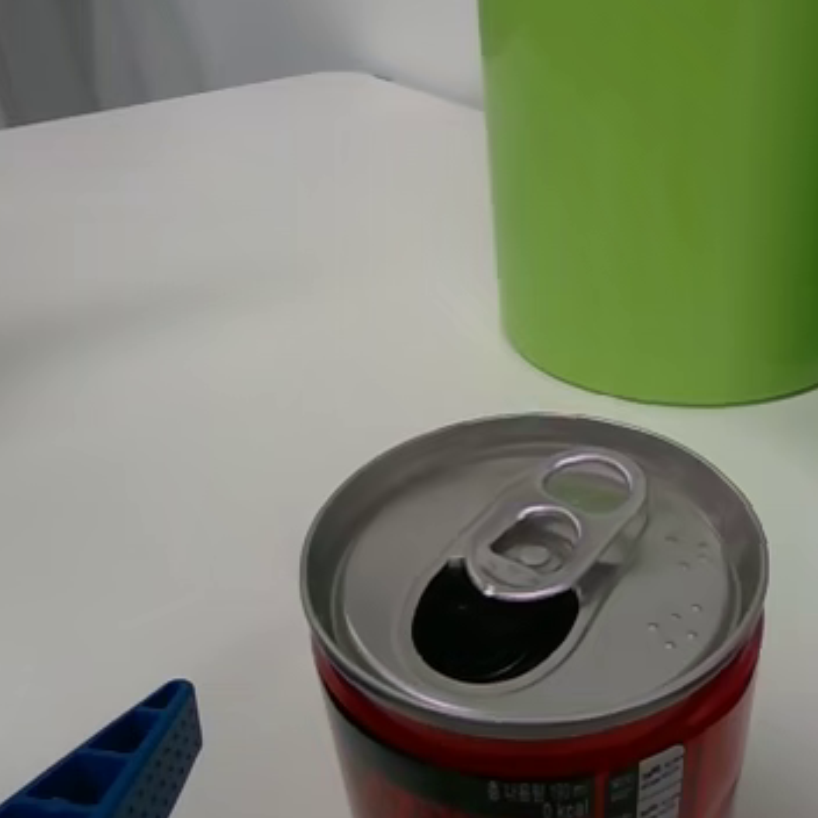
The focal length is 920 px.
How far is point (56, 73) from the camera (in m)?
1.598
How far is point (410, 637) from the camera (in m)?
0.094
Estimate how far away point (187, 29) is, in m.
1.081
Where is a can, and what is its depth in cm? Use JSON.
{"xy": [540, 735], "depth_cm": 8.3}
